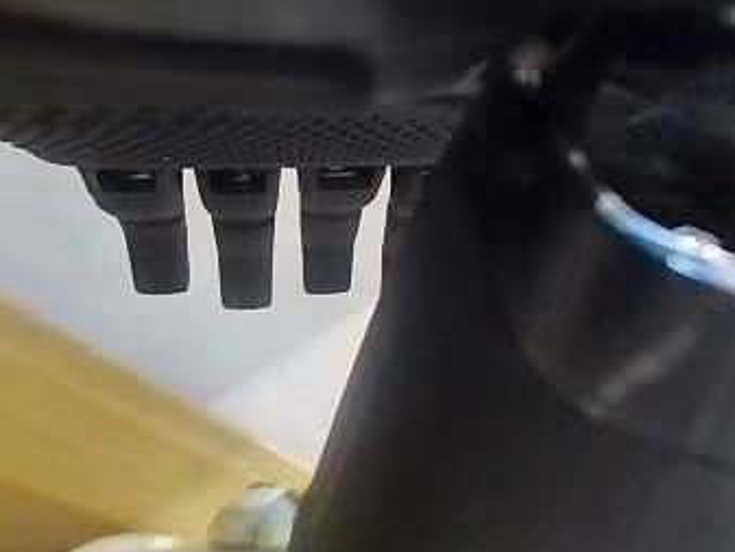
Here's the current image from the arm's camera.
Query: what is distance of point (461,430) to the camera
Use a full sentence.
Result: The estimated depth of point (461,430) from the camera is 3 inches.
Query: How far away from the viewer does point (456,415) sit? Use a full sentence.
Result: The estimated depth of point (456,415) from the camera is 3 inches.
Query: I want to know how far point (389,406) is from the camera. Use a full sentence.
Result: Point (389,406) appears at a camera distance of 3 inches.
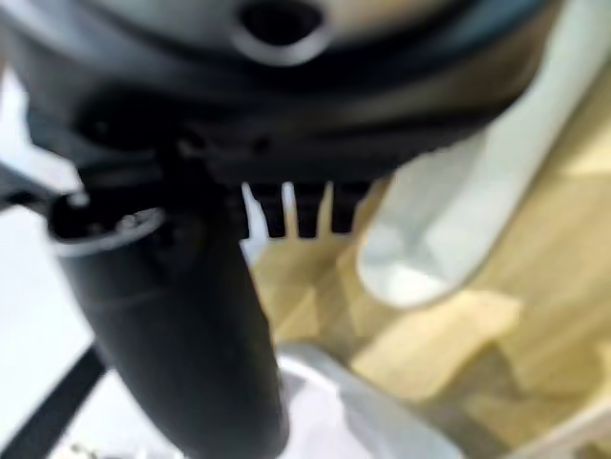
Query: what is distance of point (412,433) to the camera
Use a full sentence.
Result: The estimated depth of point (412,433) from the camera is 5 inches.
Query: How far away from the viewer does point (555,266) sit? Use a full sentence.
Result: The estimated depth of point (555,266) from the camera is 5 inches.
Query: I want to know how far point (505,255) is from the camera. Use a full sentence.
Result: Point (505,255) appears at a camera distance of 5 inches.
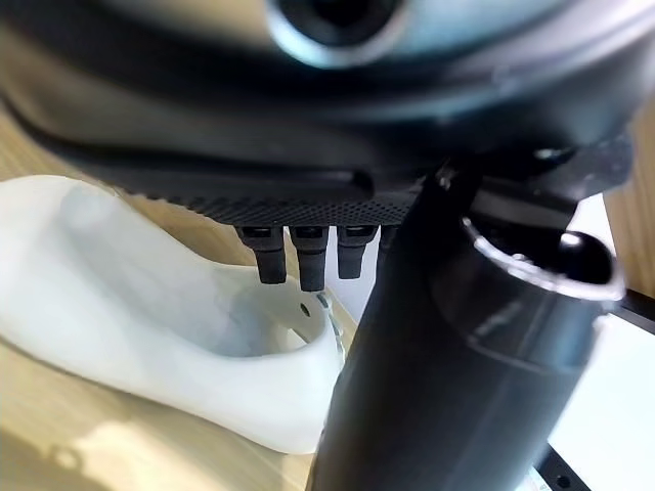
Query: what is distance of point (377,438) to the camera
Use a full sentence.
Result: The estimated depth of point (377,438) from the camera is 3 inches.
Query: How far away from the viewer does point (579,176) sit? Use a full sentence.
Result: The estimated depth of point (579,176) from the camera is 2 inches.
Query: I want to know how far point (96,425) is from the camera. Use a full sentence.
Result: Point (96,425) appears at a camera distance of 5 inches.
